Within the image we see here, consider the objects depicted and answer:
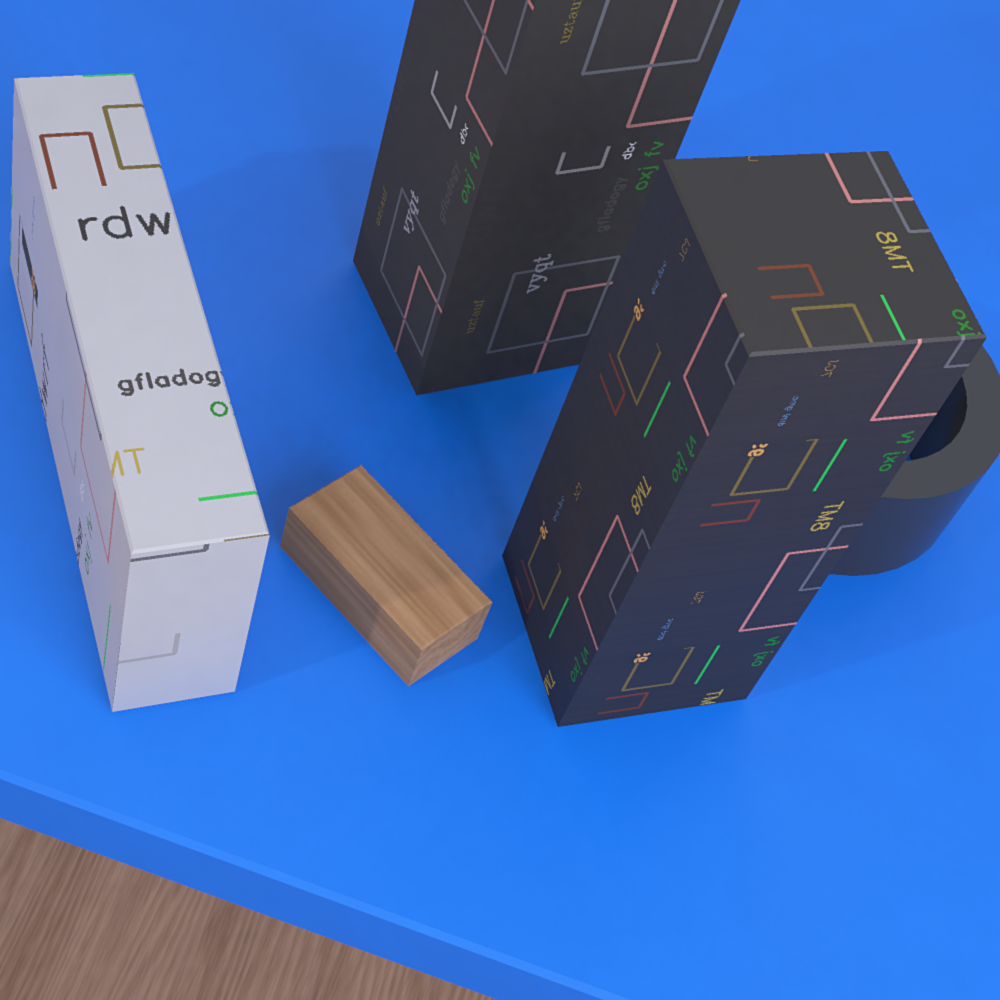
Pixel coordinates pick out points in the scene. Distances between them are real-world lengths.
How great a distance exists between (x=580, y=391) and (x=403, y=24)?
11.52 inches

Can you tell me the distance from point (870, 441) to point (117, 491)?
20.6 centimetres

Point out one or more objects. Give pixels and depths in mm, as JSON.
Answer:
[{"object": "block", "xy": [384, 574], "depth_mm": 590}]

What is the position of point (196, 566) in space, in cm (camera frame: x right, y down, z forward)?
(-8.4, 1.8, 51.3)

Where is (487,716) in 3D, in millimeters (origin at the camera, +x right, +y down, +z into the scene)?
(-4, 70, 596)

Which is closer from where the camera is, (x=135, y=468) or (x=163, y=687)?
(x=135, y=468)

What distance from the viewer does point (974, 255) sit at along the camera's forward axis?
780 millimetres

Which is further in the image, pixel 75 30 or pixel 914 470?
pixel 75 30

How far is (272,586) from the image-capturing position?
1.990 ft

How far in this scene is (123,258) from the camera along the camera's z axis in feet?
1.826

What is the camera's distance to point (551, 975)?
21.68 inches

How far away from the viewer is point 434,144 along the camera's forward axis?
0.608 metres

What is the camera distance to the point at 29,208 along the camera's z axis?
1.954 ft

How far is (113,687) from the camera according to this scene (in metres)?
0.558

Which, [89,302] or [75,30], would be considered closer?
[89,302]

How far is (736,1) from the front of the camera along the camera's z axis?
1.833 ft

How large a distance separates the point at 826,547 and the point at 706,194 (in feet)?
0.399

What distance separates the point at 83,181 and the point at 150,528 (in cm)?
13.0
